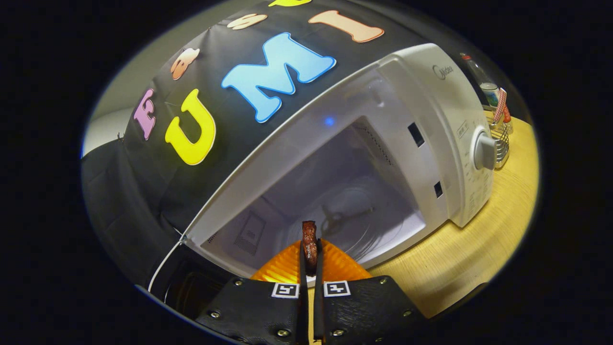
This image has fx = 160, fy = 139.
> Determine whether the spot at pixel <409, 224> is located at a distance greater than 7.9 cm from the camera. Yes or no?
Yes
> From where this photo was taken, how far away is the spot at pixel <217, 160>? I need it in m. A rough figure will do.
The spot at pixel <217, 160> sits about 0.51 m away.
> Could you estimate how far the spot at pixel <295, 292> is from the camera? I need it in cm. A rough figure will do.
I'd estimate 6 cm.
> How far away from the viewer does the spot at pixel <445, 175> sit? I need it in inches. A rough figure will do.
Maybe 4 in.
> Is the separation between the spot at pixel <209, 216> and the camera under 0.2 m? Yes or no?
Yes
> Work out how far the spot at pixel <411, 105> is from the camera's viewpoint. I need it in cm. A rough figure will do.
The spot at pixel <411, 105> sits about 8 cm away.
